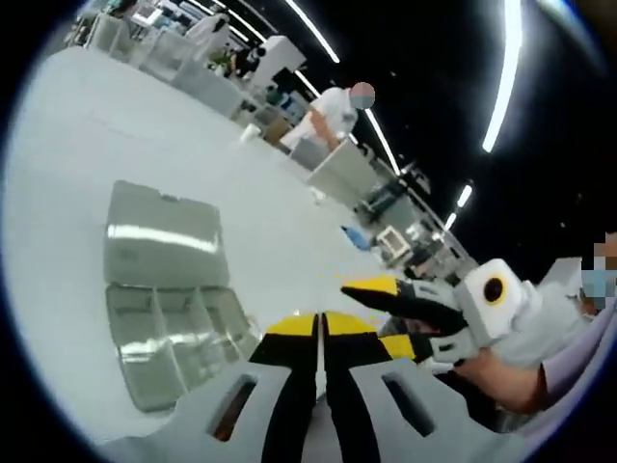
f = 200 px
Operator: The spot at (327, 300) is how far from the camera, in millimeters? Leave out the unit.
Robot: 466
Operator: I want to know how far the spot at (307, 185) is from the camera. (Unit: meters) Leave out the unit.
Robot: 1.179
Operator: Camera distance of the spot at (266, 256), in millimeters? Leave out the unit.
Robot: 420
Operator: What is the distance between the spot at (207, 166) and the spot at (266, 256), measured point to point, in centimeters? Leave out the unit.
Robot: 29.2
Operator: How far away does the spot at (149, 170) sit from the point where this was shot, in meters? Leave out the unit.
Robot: 0.291
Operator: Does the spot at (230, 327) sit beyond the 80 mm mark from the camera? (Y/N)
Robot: Y.
